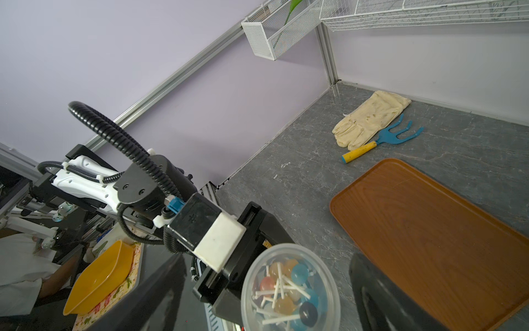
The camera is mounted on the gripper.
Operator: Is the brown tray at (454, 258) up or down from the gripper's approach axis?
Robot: Down.
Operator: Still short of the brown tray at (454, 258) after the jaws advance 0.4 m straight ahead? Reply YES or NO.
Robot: NO.
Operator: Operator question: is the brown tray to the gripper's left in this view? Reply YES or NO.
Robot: NO.
